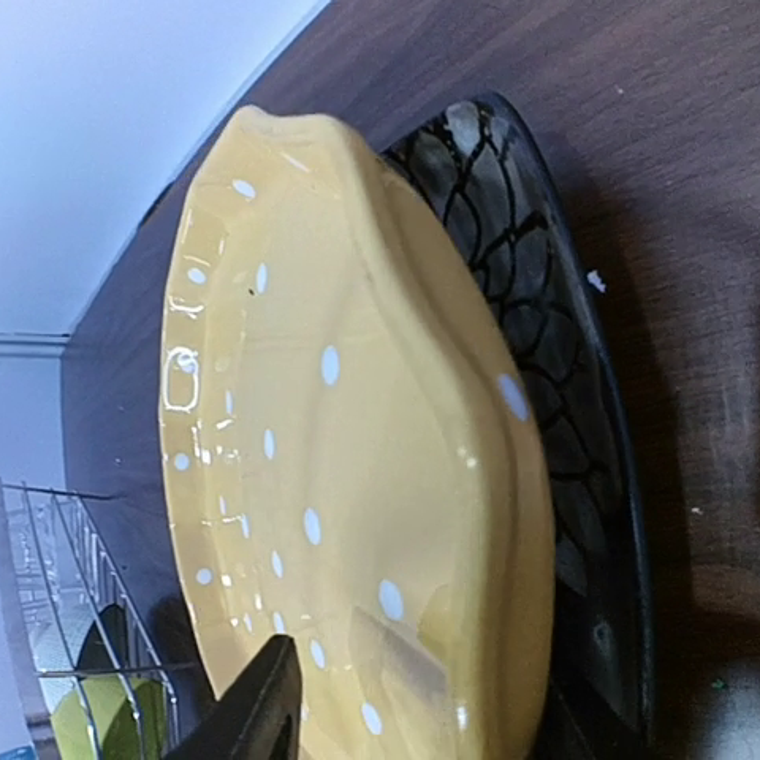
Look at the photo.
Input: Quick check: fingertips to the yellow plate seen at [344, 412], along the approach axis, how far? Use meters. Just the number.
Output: 0.04
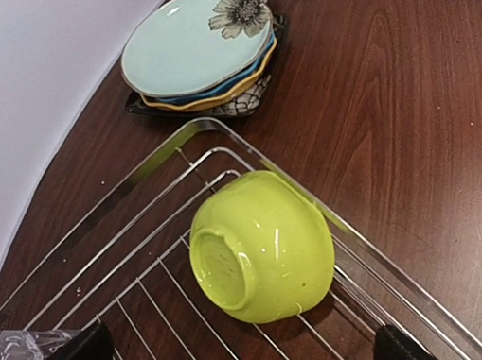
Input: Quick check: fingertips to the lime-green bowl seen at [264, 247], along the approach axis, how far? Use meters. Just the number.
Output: 0.09
